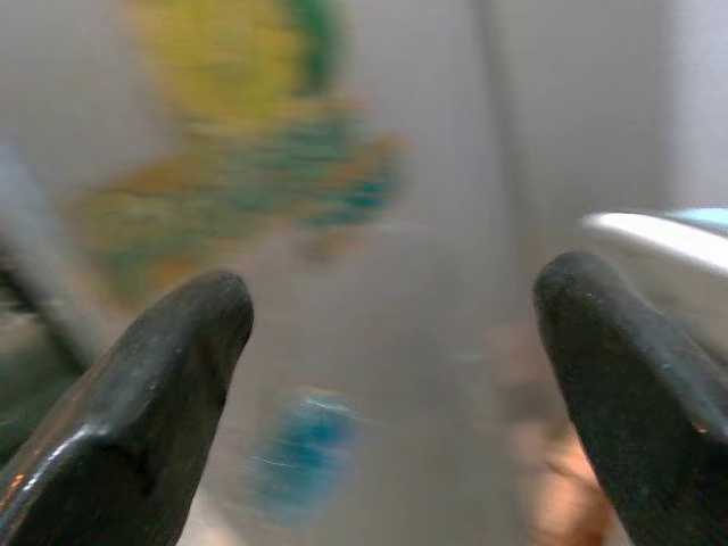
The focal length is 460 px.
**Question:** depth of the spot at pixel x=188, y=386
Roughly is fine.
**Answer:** The depth of the spot at pixel x=188, y=386 is 3 inches.

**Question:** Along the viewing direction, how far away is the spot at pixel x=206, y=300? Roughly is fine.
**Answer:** By my estimate, the spot at pixel x=206, y=300 is 3 inches from the camera.

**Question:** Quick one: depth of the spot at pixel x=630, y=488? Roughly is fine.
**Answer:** The distance between the lens and the spot at pixel x=630, y=488 is 3 inches.

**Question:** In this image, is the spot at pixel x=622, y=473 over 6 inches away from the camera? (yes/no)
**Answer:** no

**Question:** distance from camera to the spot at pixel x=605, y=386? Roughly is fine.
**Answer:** The camera depth at the spot at pixel x=605, y=386 is 3 inches.

